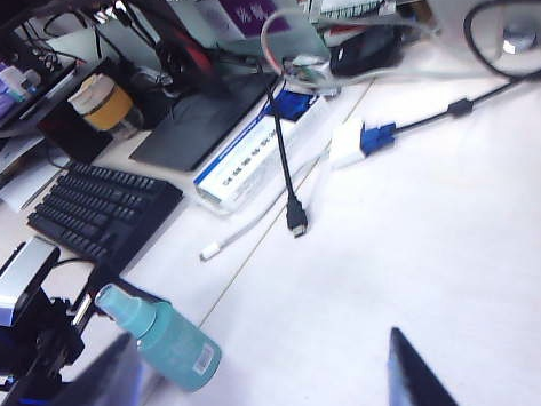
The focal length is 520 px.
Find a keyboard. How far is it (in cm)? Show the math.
Location: (100, 208)
Endpoints: (73, 250), (130, 174)
Apparent size = sqrt((130 - 73)^2 + (250 - 174)^2) = 95 px
Actual size: about 13.1 cm
Depth = focal length * actual size / apparent size = 520 * 13.1 / 95 = 71.7 cm
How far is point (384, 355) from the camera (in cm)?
38.6
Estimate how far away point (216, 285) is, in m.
0.548
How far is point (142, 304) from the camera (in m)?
0.423
